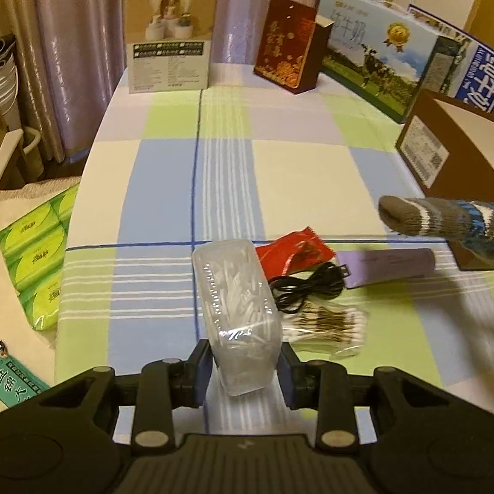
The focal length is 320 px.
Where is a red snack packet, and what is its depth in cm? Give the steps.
Location: (297, 251)
Edges: (288, 234), (301, 270)
Span in pixels = sqrt((301 - 288)^2 + (270 - 234)^2) = 38 px
Physical span ≈ 3.5 cm
Depth = focal length * physical span / span in pixels = 320 * 3.5 / 38 = 29.5 cm
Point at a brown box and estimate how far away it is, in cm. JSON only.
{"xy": [458, 151], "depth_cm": 31.2}
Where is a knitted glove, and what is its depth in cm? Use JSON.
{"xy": [482, 226], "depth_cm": 17.6}
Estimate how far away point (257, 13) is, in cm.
100.8
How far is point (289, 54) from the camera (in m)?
0.45
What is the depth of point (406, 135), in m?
0.42
